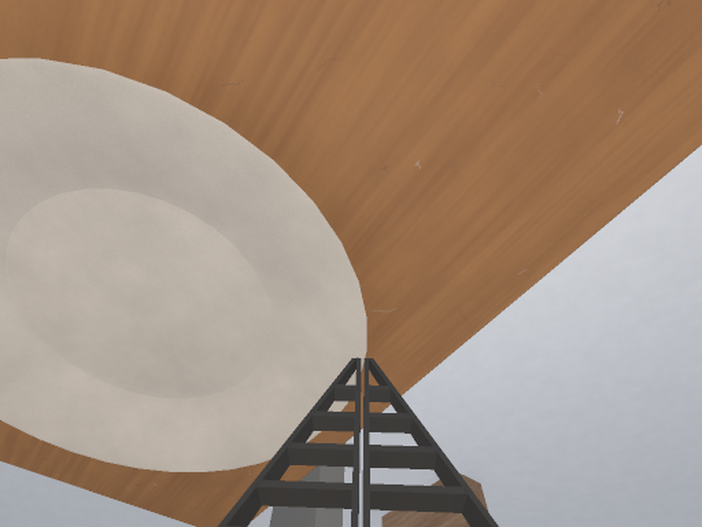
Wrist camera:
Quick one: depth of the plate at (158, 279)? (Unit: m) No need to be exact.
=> 0.19 m.
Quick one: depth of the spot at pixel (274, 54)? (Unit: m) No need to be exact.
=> 0.14 m.
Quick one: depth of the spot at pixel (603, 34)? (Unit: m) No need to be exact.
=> 0.14 m.
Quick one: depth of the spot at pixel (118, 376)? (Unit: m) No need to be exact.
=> 0.23 m.
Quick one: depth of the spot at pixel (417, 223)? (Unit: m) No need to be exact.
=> 0.18 m.
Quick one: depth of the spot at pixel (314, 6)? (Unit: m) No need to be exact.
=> 0.14 m.
